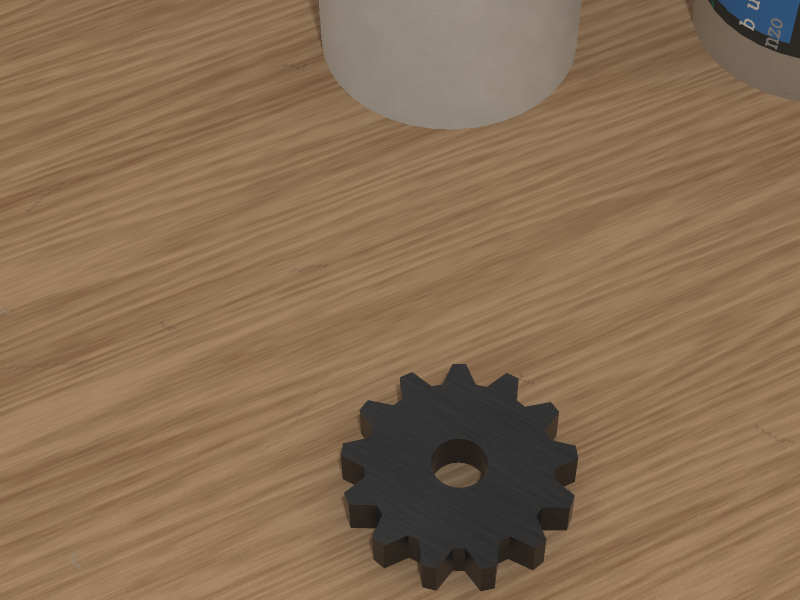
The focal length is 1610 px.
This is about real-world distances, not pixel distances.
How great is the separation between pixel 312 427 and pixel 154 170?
8.7 centimetres

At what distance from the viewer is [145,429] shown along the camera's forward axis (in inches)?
14.21

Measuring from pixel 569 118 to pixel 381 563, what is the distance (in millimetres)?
136

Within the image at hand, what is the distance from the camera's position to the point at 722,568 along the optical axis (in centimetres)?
33.9

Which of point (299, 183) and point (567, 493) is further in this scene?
point (299, 183)

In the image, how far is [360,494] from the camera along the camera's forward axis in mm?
339

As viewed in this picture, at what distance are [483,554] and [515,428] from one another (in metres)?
0.031

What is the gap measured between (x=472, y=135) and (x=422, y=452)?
10.1 cm

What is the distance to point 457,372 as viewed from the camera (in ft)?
1.170

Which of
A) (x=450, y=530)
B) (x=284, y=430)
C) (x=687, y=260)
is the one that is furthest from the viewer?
(x=687, y=260)

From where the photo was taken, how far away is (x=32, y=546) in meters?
0.344

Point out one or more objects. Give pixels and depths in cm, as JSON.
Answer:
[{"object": "gear", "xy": [455, 514], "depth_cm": 33.6}]

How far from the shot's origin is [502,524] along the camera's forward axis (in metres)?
0.334

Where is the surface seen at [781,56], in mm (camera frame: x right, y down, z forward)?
(96, -62, 407)

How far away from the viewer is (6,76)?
16.80 inches

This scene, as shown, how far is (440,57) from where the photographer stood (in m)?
0.393

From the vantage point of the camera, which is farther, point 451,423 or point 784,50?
point 784,50

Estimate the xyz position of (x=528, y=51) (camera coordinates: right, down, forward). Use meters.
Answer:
(0.032, -0.061, 0.399)
